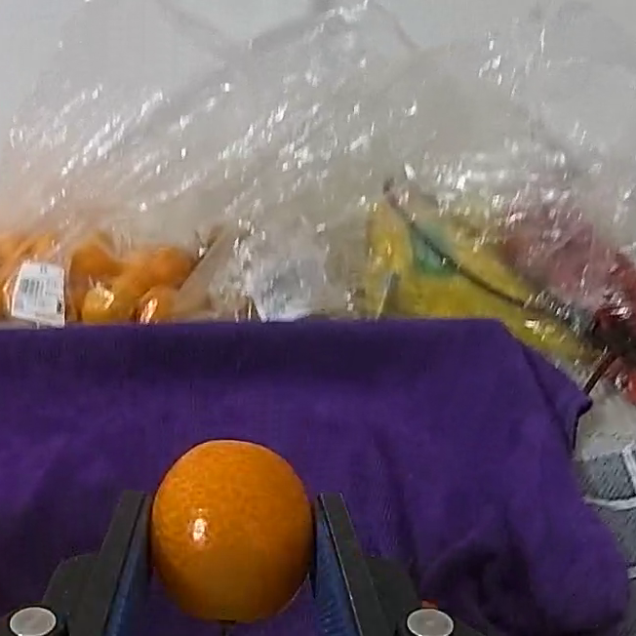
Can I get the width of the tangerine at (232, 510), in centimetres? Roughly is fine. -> 3 centimetres
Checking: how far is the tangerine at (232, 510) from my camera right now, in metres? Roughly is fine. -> 0.10 metres
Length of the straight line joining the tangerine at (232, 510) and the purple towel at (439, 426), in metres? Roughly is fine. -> 0.19 metres
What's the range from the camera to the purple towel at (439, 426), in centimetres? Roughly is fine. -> 26 centimetres
